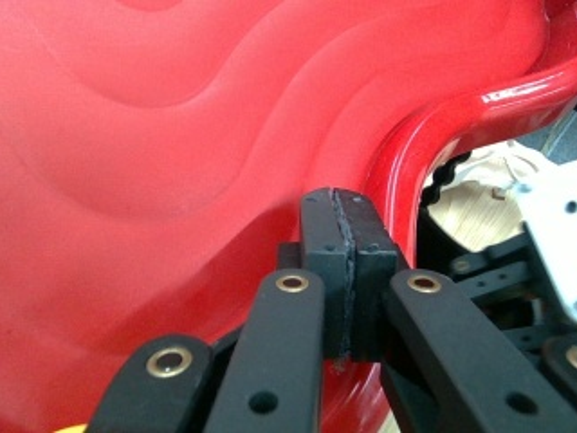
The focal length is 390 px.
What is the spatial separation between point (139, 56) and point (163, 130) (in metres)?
0.024

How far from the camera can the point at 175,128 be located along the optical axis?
0.127m

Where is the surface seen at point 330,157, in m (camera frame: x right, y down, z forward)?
(0.015, -0.021, 0.140)

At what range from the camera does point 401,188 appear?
0.392 ft

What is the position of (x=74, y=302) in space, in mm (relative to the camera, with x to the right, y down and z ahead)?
(-64, 26, 118)

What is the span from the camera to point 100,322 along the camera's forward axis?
4.72 inches

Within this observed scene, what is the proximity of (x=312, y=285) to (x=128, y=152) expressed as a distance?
7.9 cm

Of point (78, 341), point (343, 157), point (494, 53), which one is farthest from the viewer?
point (494, 53)

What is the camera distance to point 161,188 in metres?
0.125

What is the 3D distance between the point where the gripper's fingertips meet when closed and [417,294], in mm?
46

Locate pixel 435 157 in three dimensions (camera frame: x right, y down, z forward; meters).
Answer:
(0.050, -0.020, 0.132)

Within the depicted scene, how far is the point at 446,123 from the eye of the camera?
132 millimetres

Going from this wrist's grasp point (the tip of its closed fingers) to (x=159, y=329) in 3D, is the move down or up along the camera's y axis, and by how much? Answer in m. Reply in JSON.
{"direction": "down", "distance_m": 0.034}

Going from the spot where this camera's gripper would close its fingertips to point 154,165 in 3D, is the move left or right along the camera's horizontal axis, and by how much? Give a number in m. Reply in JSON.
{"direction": "left", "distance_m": 0.054}

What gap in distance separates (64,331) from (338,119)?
0.371 ft

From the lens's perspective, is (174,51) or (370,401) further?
(174,51)

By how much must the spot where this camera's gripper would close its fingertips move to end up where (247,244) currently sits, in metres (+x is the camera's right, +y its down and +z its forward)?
(-0.025, 0.007, 0.016)

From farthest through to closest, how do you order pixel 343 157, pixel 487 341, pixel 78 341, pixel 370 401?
pixel 343 157 > pixel 78 341 > pixel 370 401 > pixel 487 341

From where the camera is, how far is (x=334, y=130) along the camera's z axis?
5.60 inches

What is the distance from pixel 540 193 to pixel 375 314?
8.9 cm

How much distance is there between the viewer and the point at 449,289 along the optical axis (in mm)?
70

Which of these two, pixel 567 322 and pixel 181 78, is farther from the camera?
pixel 567 322

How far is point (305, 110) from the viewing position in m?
0.141

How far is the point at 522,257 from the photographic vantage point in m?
0.187

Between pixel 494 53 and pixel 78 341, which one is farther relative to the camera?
pixel 494 53

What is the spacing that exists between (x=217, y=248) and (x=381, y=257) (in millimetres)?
65

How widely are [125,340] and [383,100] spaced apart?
0.398 feet
